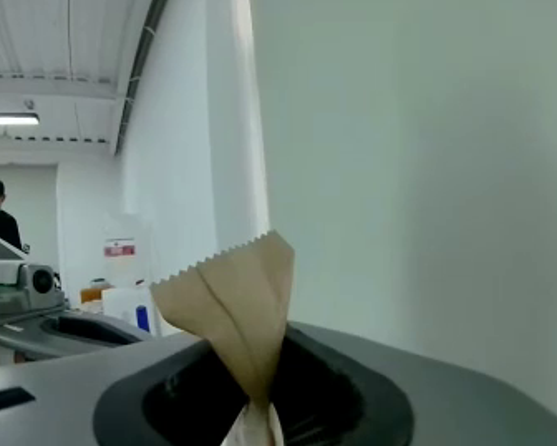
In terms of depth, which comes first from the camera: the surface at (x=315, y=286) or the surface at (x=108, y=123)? surface at (x=315, y=286)
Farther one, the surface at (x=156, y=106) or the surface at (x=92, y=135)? surface at (x=92, y=135)
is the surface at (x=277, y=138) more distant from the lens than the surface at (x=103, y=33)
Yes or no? No.
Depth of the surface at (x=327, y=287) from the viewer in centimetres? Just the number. 55
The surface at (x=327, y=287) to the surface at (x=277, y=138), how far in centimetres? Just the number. 41
